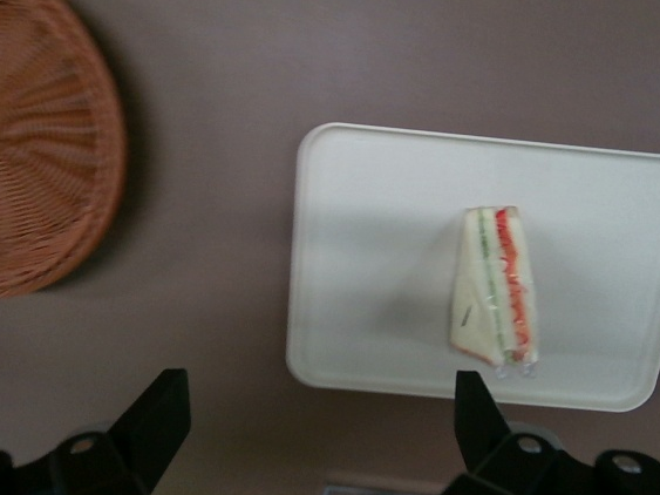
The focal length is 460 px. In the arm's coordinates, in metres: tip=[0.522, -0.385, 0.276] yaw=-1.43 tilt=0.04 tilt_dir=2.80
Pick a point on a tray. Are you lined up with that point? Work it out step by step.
Tray: pixel (369, 258)
Going straight down, the gripper lands at: (350, 226)
Error right in the image ≈ 0.018 m
Error up in the image ≈ -0.033 m
Image right, in the arm's axes = (cos(yaw), sin(yaw)) = (cos(-1.43), sin(-1.43)) = (0.140, -0.990)
Image up, in the arm's axes = (-sin(yaw), cos(yaw)) = (0.990, 0.140)
Move = error right × image right + error up × image up = 0.018 × (0.140, -0.990) + (-0.033) × (0.990, 0.140) = (-0.030, -0.022) m
New position = tip + move = (0.522, -0.385) + (-0.030, -0.022) = (0.492, -0.407) m
Length of the move = √((-0.030)² + (-0.022)²) = 0.037 m
Lined up (within 0.02 m)? 0.037 ≥ 0.02, so no
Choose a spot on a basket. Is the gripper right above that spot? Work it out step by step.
Basket: pixel (40, 164)
Going straight down, the gripper lands at: (350, 226)
Error right in the image ≈ -0.285 m
Error up in the image ≈ 0.062 m
Image right, in the arm's axes = (cos(yaw), sin(yaw)) = (cos(-1.43), sin(-1.43)) = (0.140, -0.990)
Image up, in the arm's axes = (-sin(yaw), cos(yaw)) = (0.990, 0.140)
Move = error right × image right + error up × image up = -0.285 × (0.140, -0.990) + 0.062 × (0.990, 0.140) = (0.021, 0.291) m
New position = tip + move = (0.522, -0.385) + (0.021, 0.291) = (0.543, -0.094) m
Length of the move = √(0.021² + 0.291²) = 0.292 m
Lined up (within 0.02 m)? 0.292 ≥ 0.02, so no
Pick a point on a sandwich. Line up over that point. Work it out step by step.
Sandwich: pixel (497, 285)
Going straight down, the gripper lands at: (350, 226)
Error right in the image ≈ 0.126 m
Error up in the image ≈ -0.041 m
Image right, in the arm's axes = (cos(yaw), sin(yaw)) = (cos(-1.43), sin(-1.43)) = (0.140, -0.990)
Image up, in the arm's axes = (-sin(yaw), cos(yaw)) = (0.990, 0.140)
Move = error right × image right + error up × image up = 0.126 × (0.140, -0.990) + (-0.041) × (0.990, 0.140) = (-0.023, -0.130) m
New position = tip + move = (0.522, -0.385) + (-0.023, -0.130) = (0.499, -0.515) m
Length of the move = √((-0.023)² + (-0.130)²) = 0.132 m
Lined up before moving (within 0.02 m)? 0.132 ≥ 0.02, so no
